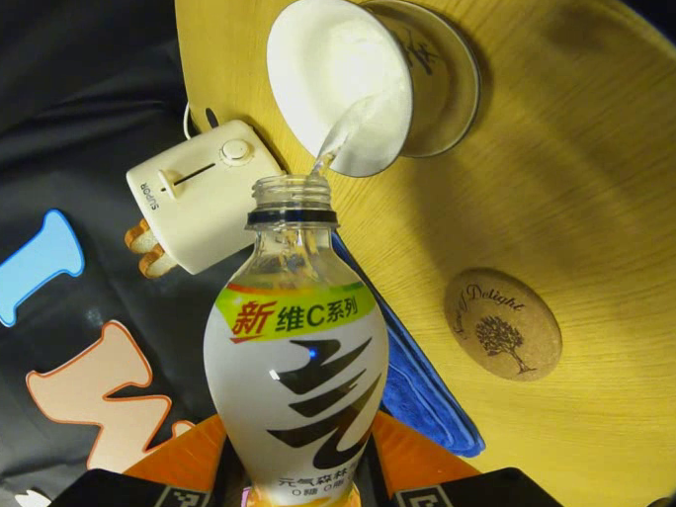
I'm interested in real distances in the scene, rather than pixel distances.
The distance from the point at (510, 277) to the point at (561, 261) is 4.4 cm.
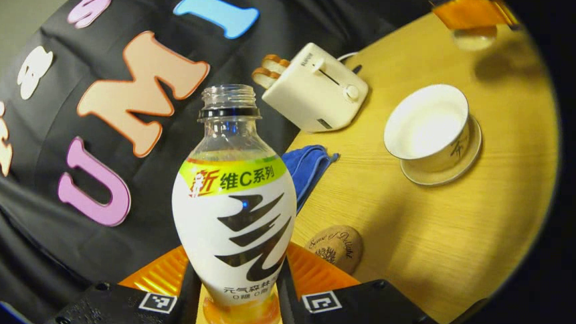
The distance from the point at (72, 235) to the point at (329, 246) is 88.1 cm.
